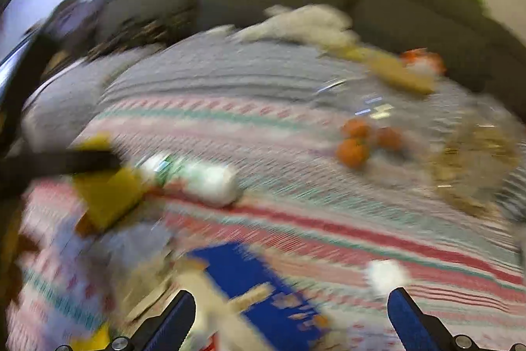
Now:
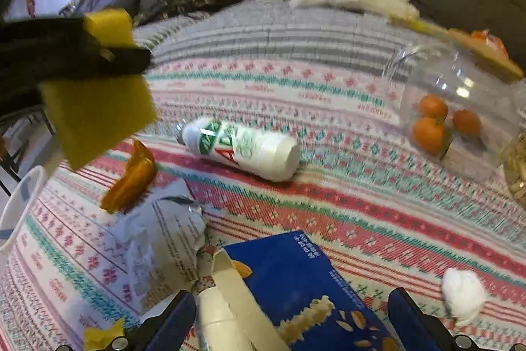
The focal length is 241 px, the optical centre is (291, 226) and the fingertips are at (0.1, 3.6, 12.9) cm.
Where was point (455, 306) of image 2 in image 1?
[382, 290]
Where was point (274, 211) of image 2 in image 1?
[221, 228]
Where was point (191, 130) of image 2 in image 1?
[147, 167]
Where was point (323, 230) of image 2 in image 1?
[261, 240]
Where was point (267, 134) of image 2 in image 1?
[211, 167]
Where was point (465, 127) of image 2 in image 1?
[388, 143]
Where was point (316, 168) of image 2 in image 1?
[254, 192]
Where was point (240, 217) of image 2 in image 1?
[194, 235]
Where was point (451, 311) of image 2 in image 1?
[378, 294]
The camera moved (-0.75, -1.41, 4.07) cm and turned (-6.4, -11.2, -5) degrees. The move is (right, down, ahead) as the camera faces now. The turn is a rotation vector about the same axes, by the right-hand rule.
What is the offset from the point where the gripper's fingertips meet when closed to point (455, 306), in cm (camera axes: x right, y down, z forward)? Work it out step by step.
In image 1: (382, 290)
Lens distortion: too large to triangulate
Depth ≈ 12.5 cm
Right of the camera ≈ 10.8 cm
Down from the camera ≈ 5.3 cm
Offset = (right, down, depth) - fingertips = (10.8, 5.3, 12.5) - (0.1, 3.6, 12.9) = (10.7, 1.7, -0.4) cm
Between the fingers? no
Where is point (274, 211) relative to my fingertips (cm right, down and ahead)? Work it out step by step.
In image 1: (221, 228)
Lens distortion: too large to triangulate
Depth ≈ 17.7 cm
Right of the camera = (x - centre x) * depth / focal length = (274 - 291) * 17.7 / 241 = -1.2 cm
Down from the camera = (y - centre y) * depth / focal length = (211 - 226) * 17.7 / 241 = -1.1 cm
Offset = (right, down, depth) - fingertips = (-1.2, -1.1, 17.7) - (0.1, 3.6, 12.9) = (-1.3, -4.7, 4.8) cm
Between the fingers? no
